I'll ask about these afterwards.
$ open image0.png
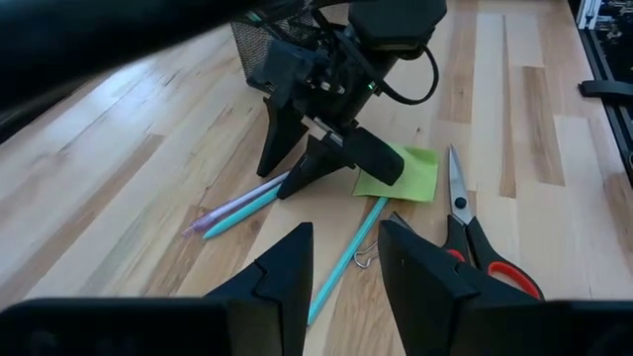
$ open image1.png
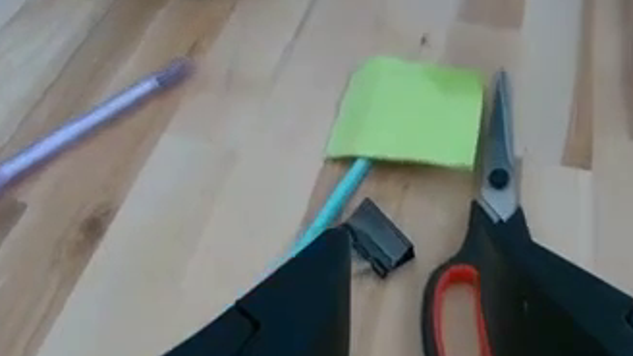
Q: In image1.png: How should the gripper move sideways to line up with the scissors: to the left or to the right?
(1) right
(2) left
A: (1) right
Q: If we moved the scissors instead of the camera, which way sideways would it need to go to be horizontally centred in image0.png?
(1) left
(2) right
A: (1) left
